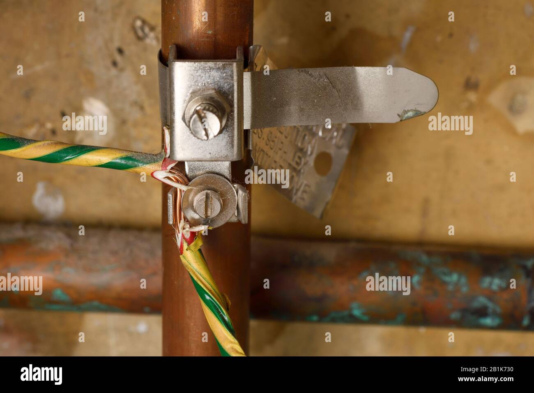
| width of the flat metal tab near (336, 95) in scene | 1 cm |
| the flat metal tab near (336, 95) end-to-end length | 3 cm |
